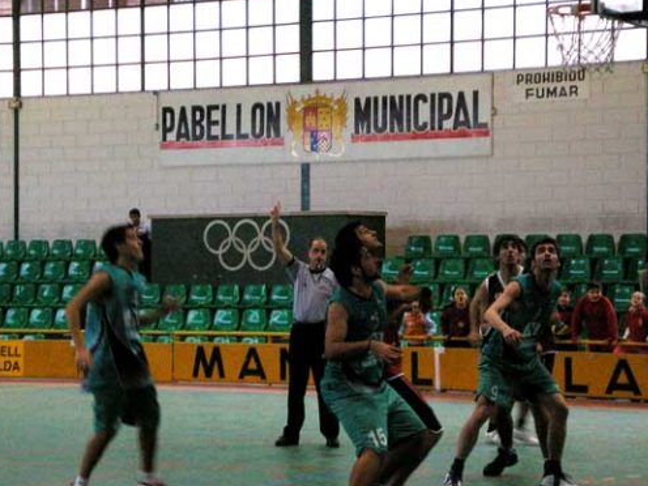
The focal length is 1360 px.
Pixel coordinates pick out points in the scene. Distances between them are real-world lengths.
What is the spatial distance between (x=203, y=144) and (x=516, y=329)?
61.7 ft

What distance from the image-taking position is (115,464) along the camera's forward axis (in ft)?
38.5

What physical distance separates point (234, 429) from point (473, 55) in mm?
13726

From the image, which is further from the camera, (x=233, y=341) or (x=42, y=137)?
(x=42, y=137)

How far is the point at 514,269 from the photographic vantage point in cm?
1076

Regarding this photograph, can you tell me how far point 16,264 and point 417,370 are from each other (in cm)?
1166

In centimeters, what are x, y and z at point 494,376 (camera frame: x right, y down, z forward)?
(130, 102, 1038)

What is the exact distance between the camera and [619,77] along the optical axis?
2514 centimetres

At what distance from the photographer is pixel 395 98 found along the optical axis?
88.0 feet

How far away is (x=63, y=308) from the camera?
26571 mm

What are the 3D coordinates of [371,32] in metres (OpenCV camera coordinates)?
(0.97, -4.27, 27.47)

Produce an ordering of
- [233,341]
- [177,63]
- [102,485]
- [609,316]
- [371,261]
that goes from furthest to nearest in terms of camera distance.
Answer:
[177,63], [233,341], [609,316], [102,485], [371,261]

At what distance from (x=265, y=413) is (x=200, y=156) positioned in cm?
1266

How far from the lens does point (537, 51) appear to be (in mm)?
26064

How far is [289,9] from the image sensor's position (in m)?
28.2

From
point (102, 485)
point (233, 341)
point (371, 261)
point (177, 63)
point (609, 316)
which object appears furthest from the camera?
point (177, 63)

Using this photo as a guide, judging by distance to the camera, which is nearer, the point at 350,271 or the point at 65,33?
the point at 350,271

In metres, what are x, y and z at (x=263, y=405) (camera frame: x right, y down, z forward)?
(-0.79, 2.12, 17.68)

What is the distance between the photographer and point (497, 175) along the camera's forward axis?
26290 mm

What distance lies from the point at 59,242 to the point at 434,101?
27.9 ft

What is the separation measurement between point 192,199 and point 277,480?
18125 millimetres

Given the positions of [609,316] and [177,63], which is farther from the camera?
[177,63]

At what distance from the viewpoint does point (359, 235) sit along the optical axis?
323 inches
